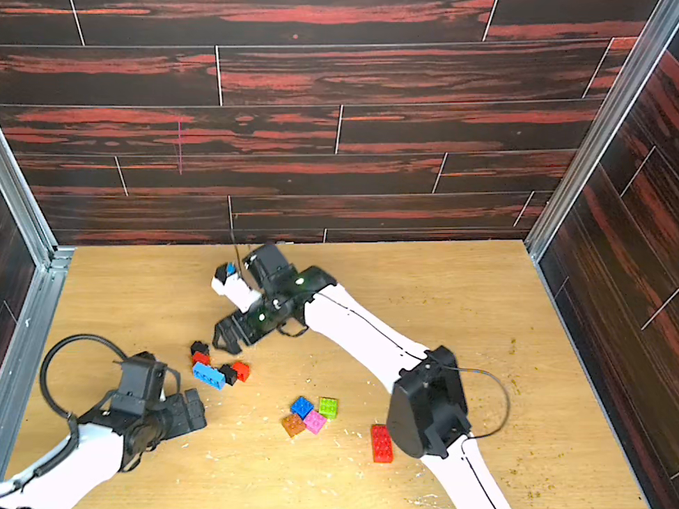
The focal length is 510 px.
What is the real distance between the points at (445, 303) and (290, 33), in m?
0.643
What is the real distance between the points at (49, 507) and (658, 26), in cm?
112.0
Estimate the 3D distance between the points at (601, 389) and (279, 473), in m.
0.673
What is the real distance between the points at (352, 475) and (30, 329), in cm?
74.9
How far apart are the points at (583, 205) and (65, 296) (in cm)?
113.8
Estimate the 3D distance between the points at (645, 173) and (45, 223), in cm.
122.6
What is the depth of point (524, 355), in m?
1.046
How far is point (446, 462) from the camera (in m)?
0.647
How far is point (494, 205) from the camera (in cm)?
115.9
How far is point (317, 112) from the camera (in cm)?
96.1
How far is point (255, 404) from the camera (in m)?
0.973
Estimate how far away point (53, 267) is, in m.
1.232
